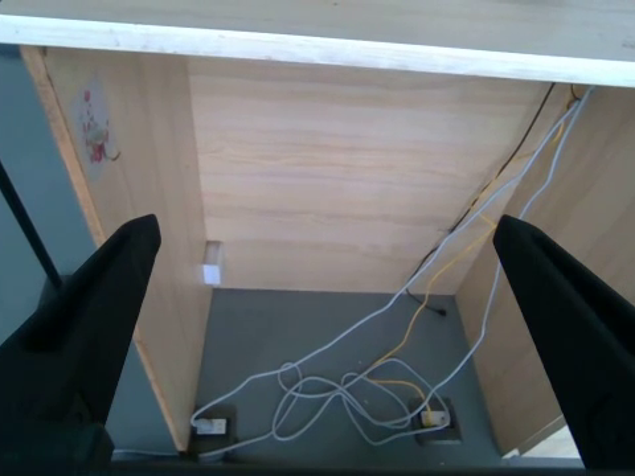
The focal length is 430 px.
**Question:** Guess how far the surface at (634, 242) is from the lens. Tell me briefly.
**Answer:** The surface at (634, 242) is at a depth of 74.7 cm.

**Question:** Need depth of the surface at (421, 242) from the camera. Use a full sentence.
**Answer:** Seen from the camera, the surface at (421, 242) lies at a depth of 117.7 cm.

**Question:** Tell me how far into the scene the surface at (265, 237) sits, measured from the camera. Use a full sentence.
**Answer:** In this image, the depth of the surface at (265, 237) is roughly 113.3 cm.

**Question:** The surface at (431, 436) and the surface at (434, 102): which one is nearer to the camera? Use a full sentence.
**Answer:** Between the surface at (431, 436) and the surface at (434, 102), the one closer to the camera is the surface at (434, 102).

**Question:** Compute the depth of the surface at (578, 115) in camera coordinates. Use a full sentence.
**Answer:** The distance between the lens and the surface at (578, 115) is 87.0 cm.

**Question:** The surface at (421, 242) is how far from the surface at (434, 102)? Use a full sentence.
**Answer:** The Euclidean distance from the surface at (434, 102) to the surface at (421, 242) measures 40.5 cm.

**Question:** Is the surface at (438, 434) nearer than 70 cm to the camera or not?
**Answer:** No.

